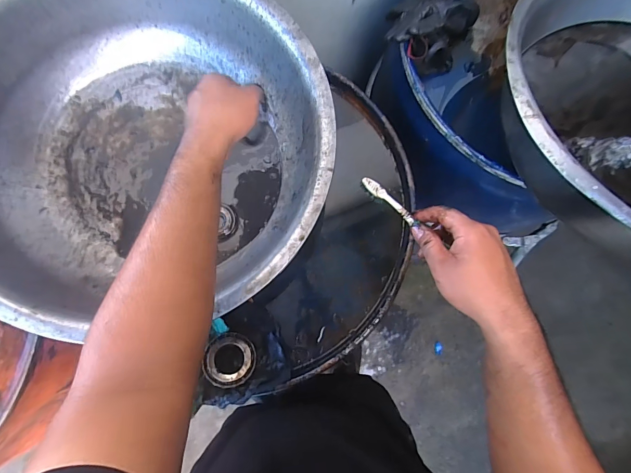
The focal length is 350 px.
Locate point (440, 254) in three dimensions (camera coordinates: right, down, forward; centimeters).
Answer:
(12.7, 1.8, 36.0)

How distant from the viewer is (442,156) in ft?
2.039

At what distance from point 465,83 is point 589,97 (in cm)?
18.9

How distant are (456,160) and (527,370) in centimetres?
38.5

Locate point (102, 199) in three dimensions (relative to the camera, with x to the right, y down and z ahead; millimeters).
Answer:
(-338, -59, 542)

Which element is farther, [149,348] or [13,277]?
[13,277]

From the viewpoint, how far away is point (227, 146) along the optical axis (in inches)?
13.62

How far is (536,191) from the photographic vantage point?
49.2cm

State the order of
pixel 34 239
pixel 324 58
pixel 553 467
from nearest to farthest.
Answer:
pixel 553 467, pixel 34 239, pixel 324 58

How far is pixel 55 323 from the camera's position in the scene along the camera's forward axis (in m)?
0.375

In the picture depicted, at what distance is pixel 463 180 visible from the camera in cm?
65.8

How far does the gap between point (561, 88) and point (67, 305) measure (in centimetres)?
77.8

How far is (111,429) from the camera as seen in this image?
0.217 m

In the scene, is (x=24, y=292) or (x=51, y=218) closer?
(x=24, y=292)

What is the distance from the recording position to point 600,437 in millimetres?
1329

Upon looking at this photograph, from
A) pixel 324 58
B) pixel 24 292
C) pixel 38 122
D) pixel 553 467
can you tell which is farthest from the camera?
pixel 324 58

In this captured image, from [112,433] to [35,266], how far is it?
0.359m

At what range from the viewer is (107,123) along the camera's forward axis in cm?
56.1

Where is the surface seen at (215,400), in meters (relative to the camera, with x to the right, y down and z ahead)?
(-0.137, 0.222, 0.477)

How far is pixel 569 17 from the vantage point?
0.563 metres

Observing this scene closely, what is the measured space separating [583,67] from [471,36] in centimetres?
19.0

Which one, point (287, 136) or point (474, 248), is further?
point (287, 136)

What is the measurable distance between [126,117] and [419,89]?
489mm
